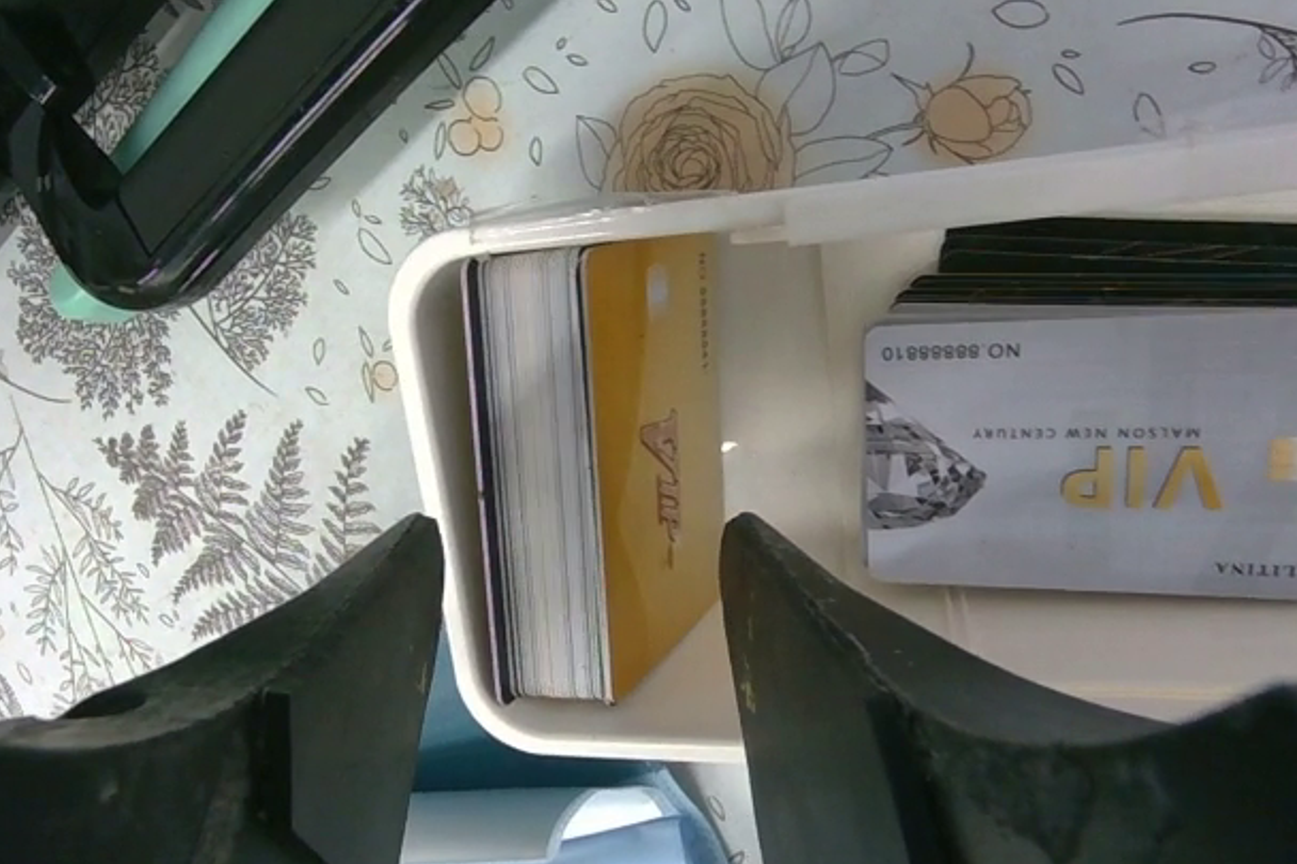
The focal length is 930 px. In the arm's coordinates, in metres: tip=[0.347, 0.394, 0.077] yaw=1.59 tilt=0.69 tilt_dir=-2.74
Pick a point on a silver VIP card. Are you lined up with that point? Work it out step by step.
Silver VIP card: pixel (1125, 453)
Where the gripper would land if lowered straight down: (607, 498)
Gap right in the picture ≈ 0.089 m
Gap up in the picture ≈ 0.005 m
Picture right, in the arm's axes = (cos(yaw), sin(yaw)) = (cos(1.59), sin(1.59)) = (-0.019, 1.000)
Picture up, in the arm's axes = (-sin(yaw), cos(yaw)) = (-1.000, -0.019)
Move = gap right · picture right + gap up · picture up = 0.089 · (-0.019, 1.000) + 0.005 · (-1.000, -0.019) = (-0.007, 0.089) m
New position = tip + move = (0.347, 0.394) + (-0.007, 0.089) = (0.340, 0.483) m
Distance to move = √((-0.007)² + 0.089²) = 0.089 m
Lined up (within 0.02 m)? 0.089 ≥ 0.02, so no
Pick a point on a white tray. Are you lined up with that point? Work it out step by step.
White tray: pixel (1157, 656)
Where the gripper would land if lowered straight down: (607, 498)
Gap right in the picture ≈ 0.093 m
Gap up in the picture ≈ -0.024 m
Picture right, in the arm's axes = (cos(yaw), sin(yaw)) = (cos(1.59), sin(1.59)) = (-0.019, 1.000)
Picture up, in the arm's axes = (-sin(yaw), cos(yaw)) = (-1.000, -0.019)
Move = gap right · picture right + gap up · picture up = 0.093 · (-0.019, 1.000) + (-0.024) · (-1.000, -0.019) = (0.022, 0.093) m
New position = tip + move = (0.347, 0.394) + (0.022, 0.093) = (0.369, 0.487) m
Distance to move = √(0.022² + 0.093²) = 0.096 m
Lined up (within 0.02 m)? 0.096 ≥ 0.02, so no
